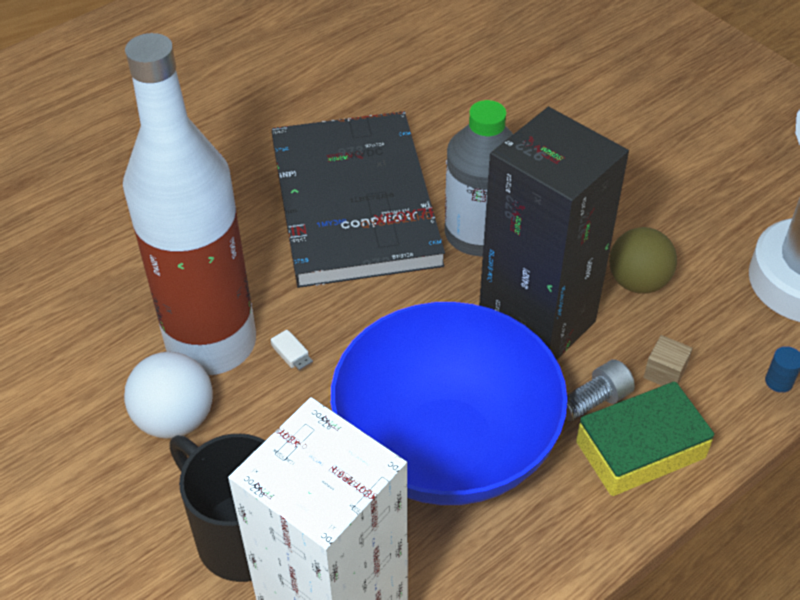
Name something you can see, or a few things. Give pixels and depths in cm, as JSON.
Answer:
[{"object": "book", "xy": [355, 200], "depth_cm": 104.7}, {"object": "ball", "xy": [168, 395], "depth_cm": 85.8}]

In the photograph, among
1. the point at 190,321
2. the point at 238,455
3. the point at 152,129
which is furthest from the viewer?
the point at 190,321

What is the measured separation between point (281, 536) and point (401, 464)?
0.252 feet

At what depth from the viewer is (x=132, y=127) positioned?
1141mm

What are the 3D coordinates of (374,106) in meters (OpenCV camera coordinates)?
(-0.026, -0.194, 1.159)

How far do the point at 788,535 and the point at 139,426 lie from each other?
1.294 metres

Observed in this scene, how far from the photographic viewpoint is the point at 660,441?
33.84 inches

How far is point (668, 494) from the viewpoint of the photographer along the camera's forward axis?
34.21 inches

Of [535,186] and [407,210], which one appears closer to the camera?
[535,186]

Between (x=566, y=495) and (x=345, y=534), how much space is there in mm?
300

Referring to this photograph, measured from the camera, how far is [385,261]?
39.32 inches

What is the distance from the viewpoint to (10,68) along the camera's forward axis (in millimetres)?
1202

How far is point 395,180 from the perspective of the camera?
106.4cm

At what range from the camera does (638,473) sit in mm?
855

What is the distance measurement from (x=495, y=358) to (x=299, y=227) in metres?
0.226

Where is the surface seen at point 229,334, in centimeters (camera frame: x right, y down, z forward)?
(-13.5, 2.7, 91.6)

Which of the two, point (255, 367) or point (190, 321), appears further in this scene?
point (255, 367)

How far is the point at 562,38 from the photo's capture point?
1228mm
